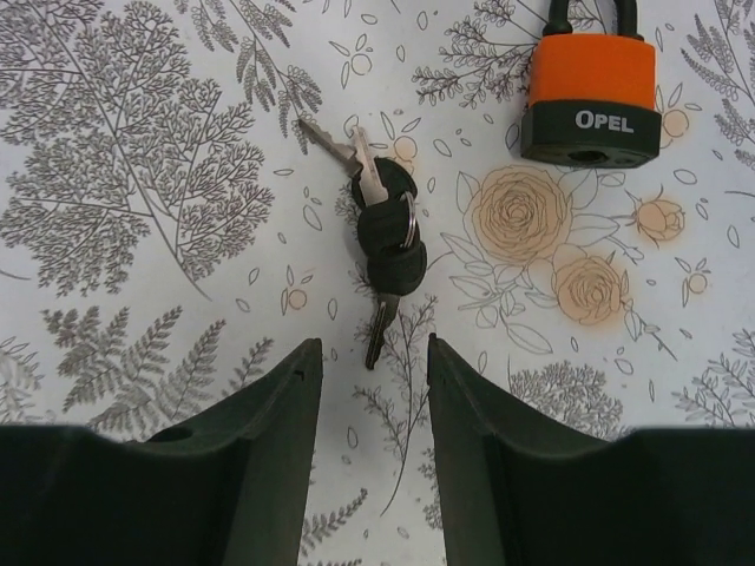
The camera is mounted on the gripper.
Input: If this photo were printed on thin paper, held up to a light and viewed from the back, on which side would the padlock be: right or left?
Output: left
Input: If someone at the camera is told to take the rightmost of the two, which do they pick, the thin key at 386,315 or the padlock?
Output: the padlock
